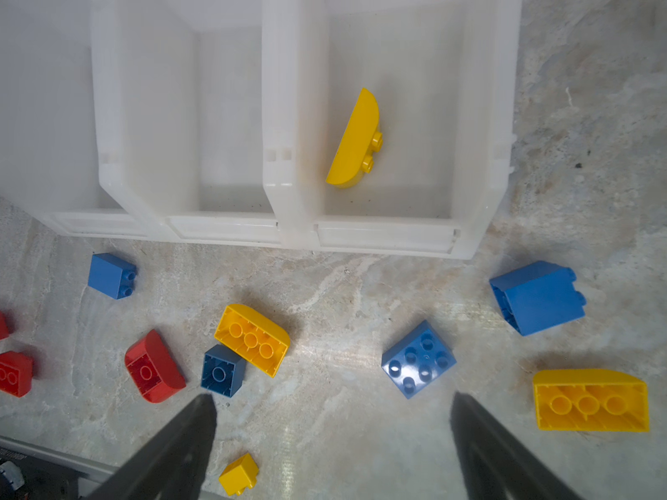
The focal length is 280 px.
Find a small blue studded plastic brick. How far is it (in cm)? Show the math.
Pixel: (114, 273)
Edges: (103, 292), (119, 258)
Apparent size = sqrt((119 - 103)**2 + (292 - 258)**2) = 38 px
Actual size ~ 3.5 cm
Distance from the camera = focal length * actual size / apparent size = 280 * 3.5 / 38 = 25.8 cm
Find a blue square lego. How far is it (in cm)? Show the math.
Pixel: (225, 365)
Edges: (203, 364), (243, 376)
Apparent size = sqrt((243 - 203)**2 + (376 - 364)**2) = 42 px
Actual size ~ 3.8 cm
Distance from the camera = focal length * actual size / apparent size = 280 * 3.8 / 42 = 25.3 cm
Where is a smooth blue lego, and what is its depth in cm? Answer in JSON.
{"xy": [539, 299], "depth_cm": 18.3}
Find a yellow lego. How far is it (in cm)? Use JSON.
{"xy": [583, 400], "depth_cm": 19.5}
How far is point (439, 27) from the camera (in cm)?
20.6
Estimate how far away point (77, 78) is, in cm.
26.4
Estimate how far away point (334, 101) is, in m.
0.225
